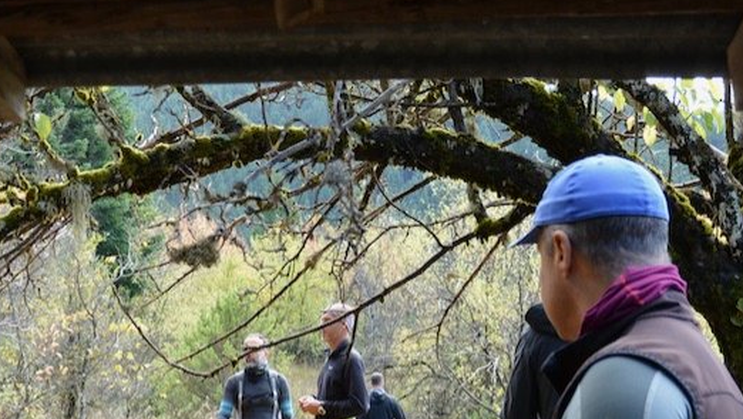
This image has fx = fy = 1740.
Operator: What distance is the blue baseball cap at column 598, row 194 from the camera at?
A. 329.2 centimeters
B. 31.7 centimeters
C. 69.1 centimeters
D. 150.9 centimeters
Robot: A
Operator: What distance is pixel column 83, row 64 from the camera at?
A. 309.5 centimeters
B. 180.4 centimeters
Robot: A
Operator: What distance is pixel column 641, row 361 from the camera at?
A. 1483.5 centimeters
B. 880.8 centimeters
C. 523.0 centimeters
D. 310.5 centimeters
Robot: D
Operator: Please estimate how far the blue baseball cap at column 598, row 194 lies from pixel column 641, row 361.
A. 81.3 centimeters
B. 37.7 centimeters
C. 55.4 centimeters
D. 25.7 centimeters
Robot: B
